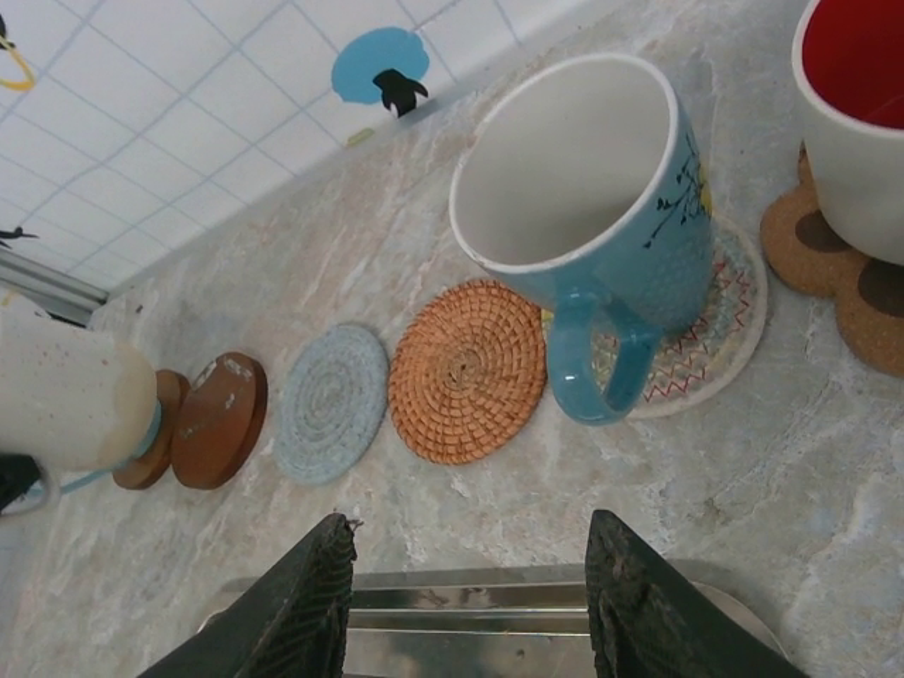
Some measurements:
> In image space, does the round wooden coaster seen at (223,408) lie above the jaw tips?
Yes.
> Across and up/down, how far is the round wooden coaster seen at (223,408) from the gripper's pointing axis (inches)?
Move 7.3 in to the left and 6.4 in down.
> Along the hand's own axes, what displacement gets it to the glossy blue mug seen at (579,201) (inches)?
In the end effector's own frame, reaching the glossy blue mug seen at (579,201) takes a move of 1.9 in to the right, 0.9 in up and 6.5 in forward.
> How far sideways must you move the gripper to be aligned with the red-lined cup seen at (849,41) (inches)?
Looks like 5.0 in to the right.
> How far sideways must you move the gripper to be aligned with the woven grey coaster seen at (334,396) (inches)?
Looks like 3.4 in to the left.
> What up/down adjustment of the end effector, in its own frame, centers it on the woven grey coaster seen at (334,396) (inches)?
The up/down offset of the woven grey coaster seen at (334,396) from the tool axis, in the gripper's own frame, is 4.7 in down.
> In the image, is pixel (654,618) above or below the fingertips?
Pixel (654,618) appears below the fingertips in the image.
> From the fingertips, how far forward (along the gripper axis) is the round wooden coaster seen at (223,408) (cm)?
Around 28.7 cm forward.
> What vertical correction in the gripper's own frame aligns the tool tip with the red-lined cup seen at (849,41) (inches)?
In the end effector's frame, the vertical correction needed to align with the red-lined cup seen at (849,41) is 3.2 in up.
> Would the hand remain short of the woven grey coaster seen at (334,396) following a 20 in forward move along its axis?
no
